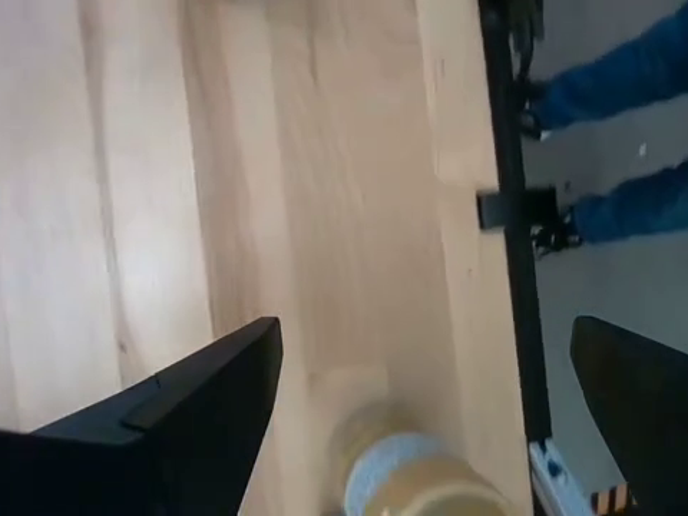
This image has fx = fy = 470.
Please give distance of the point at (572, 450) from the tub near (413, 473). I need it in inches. 49.2 inches
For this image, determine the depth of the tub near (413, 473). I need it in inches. 7.2 inches
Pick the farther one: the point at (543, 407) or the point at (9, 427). The point at (543, 407)
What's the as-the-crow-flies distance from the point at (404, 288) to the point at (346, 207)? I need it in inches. 2.4 inches
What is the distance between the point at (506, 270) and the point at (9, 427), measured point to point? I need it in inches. 11.1 inches
